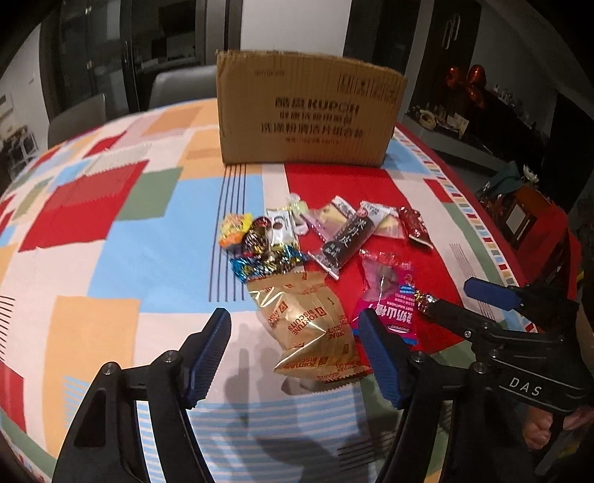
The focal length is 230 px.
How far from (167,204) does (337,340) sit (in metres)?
0.23

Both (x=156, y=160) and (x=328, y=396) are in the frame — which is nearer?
(x=328, y=396)

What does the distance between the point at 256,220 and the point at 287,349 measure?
130 mm

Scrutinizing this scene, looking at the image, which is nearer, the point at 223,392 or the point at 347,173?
the point at 223,392

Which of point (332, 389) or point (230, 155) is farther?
point (230, 155)

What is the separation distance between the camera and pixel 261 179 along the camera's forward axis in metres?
0.27

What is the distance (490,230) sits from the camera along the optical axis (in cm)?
26.4

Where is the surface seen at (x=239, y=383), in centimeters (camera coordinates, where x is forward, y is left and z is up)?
(13.3, 3.7, -8.8)

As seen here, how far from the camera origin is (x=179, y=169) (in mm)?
278

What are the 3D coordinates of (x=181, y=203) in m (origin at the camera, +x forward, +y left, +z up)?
(0.234, 0.129, 0.056)

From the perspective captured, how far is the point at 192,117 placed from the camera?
41.4 centimetres

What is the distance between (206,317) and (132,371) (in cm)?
10.0

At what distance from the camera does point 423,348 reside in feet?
0.51

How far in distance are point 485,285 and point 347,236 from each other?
13.6cm

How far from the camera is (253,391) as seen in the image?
0.13m

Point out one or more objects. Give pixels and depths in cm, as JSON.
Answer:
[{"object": "gold biscuit packet", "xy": [316, 327], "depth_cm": 12.4}]

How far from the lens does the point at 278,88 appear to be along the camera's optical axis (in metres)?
0.21

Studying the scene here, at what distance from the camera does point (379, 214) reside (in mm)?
219
